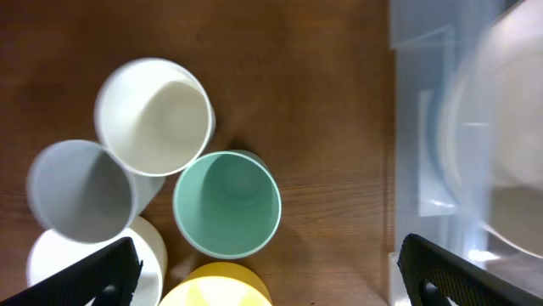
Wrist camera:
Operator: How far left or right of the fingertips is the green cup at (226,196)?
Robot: 0.044 metres left
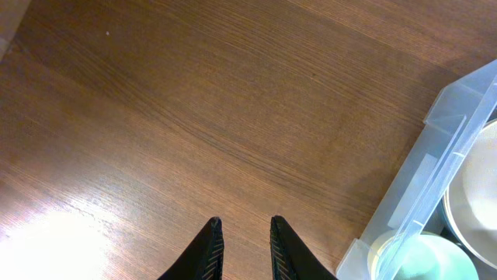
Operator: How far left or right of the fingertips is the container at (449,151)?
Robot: 0.215 metres right
